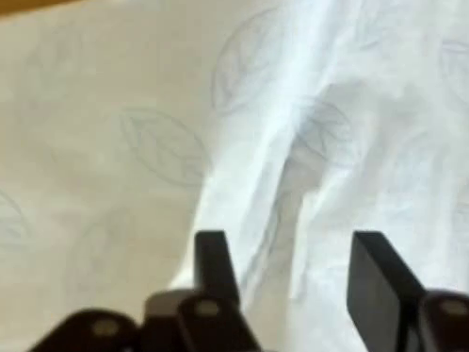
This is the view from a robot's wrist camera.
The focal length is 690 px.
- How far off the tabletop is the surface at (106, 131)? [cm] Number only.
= 0.0
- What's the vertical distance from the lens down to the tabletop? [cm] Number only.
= 28.2
